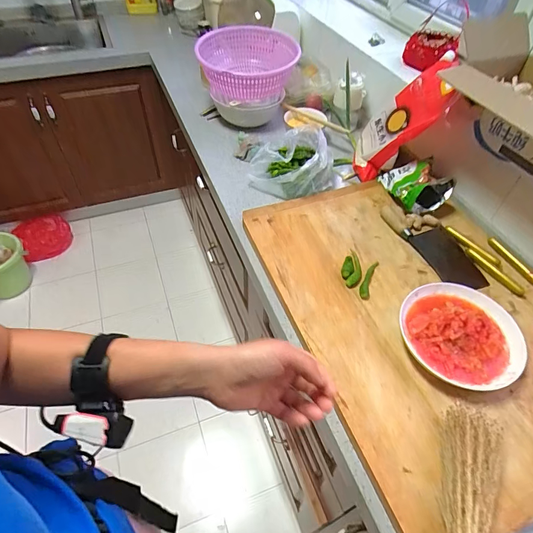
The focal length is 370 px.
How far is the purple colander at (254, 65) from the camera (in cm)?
119.1
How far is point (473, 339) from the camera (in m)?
0.628
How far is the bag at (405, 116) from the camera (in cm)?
96.7
